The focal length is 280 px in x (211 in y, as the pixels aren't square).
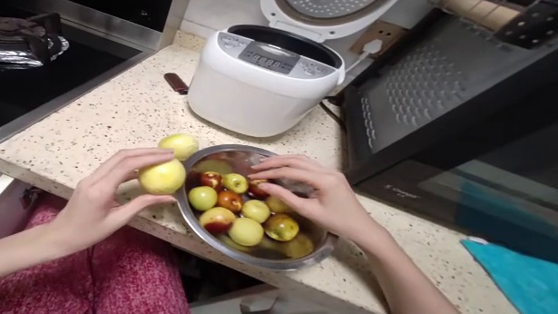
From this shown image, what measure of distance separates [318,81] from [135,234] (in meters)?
0.439

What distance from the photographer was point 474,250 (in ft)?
1.883

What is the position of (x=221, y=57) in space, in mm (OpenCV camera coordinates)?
(-74, -181, 376)

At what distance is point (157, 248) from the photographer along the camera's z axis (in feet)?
1.573

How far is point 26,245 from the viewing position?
0.212m

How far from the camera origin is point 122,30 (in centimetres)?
65.9

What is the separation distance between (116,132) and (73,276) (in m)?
0.331

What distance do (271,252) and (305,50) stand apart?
453 millimetres

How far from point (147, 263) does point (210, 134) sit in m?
0.302

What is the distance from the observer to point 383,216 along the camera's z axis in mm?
531

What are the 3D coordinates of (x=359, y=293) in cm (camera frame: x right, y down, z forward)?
(8.1, 20.3, 39.8)

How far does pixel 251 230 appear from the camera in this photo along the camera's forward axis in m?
0.347

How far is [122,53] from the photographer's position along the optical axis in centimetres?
61.1

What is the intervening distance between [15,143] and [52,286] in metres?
0.286

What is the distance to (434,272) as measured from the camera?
0.496 metres

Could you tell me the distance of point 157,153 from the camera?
256 millimetres

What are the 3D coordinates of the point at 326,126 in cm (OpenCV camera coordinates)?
(9.4, -9.0, 68.4)

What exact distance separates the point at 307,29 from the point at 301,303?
2.104 ft
